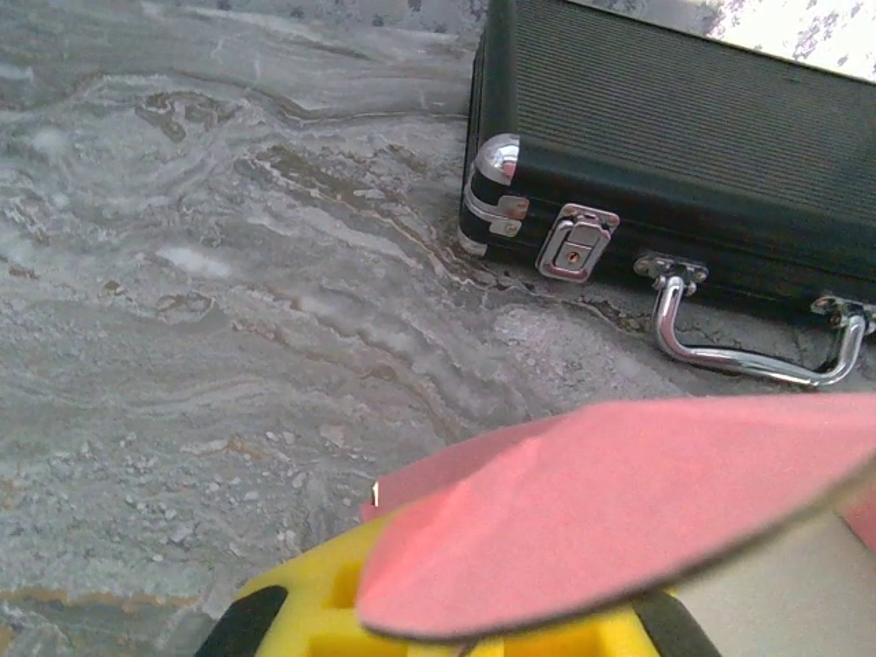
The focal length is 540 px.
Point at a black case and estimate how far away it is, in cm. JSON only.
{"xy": [691, 163], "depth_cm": 24.8}
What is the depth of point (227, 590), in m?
0.160
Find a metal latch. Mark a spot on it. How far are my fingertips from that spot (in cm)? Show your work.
Where the fingertips would meet: pixel (452, 531), depth ≈ 9.3 cm
Metal latch: pixel (579, 238), depth ≈ 23.9 cm
Forward = object depth − fingertip depth = 23.9 − 9.3 = 14.6 cm
Right of the fingertips ≈ 5.9 cm
Down from the fingertips ≈ -7.5 cm
Total distance = √(forward² + right² + down²) = √(14.6² + 5.9² + (-7.5)²) = 17.4 cm
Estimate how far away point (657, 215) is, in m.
0.235
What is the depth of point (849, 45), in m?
0.550
